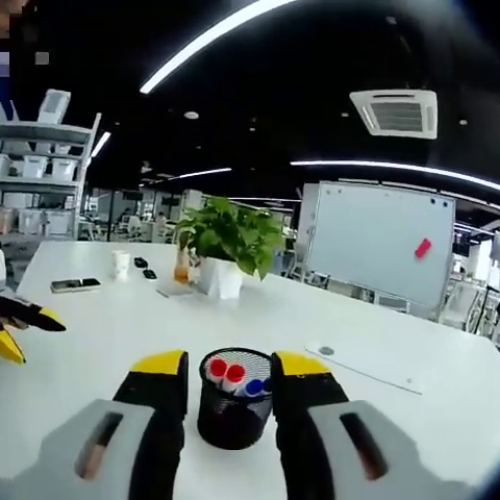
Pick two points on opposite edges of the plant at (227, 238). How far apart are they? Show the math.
True span ≈ 17.1 cm
Edges: (220, 258), (240, 207)
Span in pixels = sqrt((240 - 220)^2 + (258 - 207)^2) = 55 px
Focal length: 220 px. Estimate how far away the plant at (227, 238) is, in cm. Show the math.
Distance = focal length * true span / span in pixels = 220 * 17.1 / 55 = 68.4 cm
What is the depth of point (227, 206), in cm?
66.1
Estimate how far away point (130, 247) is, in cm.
150.2
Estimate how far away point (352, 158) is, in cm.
311.8
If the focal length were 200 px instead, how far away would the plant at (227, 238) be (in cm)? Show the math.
Distance = focal length * true span / span in pixels = 200 * 17.1 / 55 = 62.2 cm
